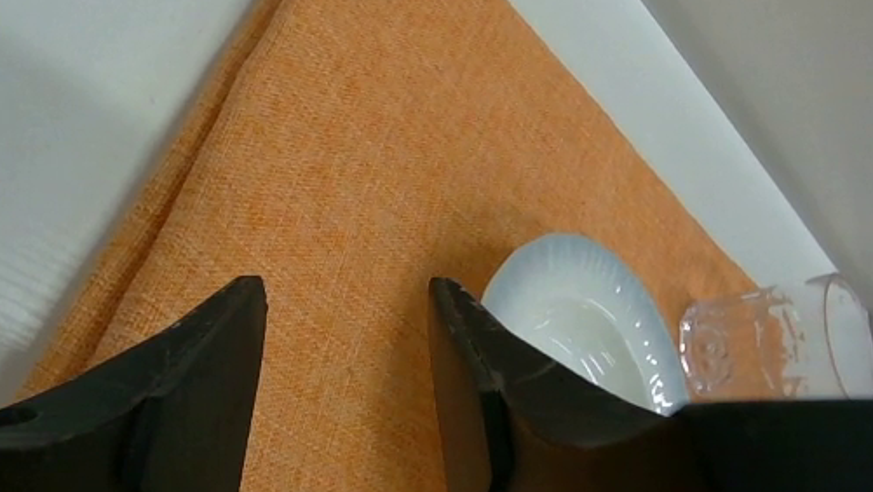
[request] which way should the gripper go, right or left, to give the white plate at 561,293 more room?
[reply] Left.
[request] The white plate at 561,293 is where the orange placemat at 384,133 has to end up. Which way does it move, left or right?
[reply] Right.
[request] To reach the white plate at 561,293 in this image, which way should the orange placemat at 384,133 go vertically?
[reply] Down.
